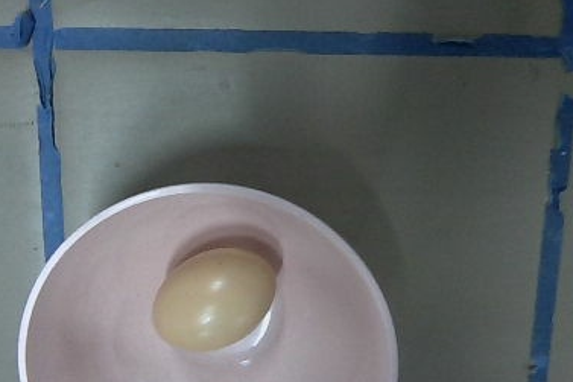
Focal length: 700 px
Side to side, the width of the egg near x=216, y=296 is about 2 inches.
